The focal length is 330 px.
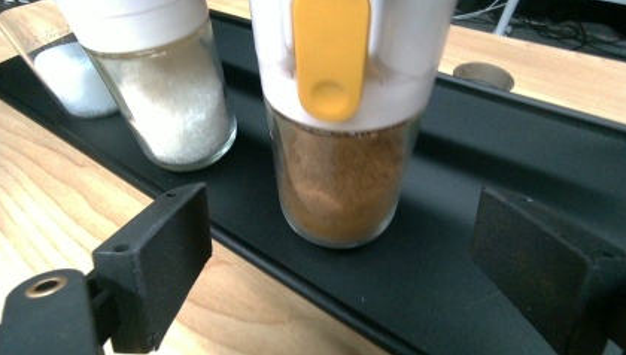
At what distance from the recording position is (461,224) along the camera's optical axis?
16.9cm

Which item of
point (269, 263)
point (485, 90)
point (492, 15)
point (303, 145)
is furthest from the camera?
point (492, 15)

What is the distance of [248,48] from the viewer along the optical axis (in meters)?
0.286

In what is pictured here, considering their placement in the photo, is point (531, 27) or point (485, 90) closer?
point (485, 90)

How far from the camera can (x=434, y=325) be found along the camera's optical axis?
139 mm

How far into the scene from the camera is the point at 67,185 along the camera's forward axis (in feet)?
0.658

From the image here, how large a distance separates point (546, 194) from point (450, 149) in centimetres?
5.6

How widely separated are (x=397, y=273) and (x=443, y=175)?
68 mm

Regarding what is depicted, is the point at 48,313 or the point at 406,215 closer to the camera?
the point at 48,313

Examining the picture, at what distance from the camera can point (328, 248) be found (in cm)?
16.5

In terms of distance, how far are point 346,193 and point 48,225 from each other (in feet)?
0.568

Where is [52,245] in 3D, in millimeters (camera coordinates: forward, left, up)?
(173, 140, -37)

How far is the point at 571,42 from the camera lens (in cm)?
151.5

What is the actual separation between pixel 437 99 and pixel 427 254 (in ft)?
0.401

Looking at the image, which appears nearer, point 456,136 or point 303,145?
point 303,145

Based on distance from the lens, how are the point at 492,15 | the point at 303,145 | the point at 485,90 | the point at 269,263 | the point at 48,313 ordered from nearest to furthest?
the point at 48,313, the point at 303,145, the point at 269,263, the point at 485,90, the point at 492,15

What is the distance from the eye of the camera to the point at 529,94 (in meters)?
0.254

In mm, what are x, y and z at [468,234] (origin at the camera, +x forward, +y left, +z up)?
(165, -80, -29)

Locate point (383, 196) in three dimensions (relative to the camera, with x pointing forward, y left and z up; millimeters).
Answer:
(136, -30, -8)

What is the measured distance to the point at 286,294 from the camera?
152 millimetres

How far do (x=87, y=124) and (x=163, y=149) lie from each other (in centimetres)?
9.5

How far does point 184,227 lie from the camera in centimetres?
8.1

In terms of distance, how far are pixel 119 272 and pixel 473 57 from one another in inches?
12.48
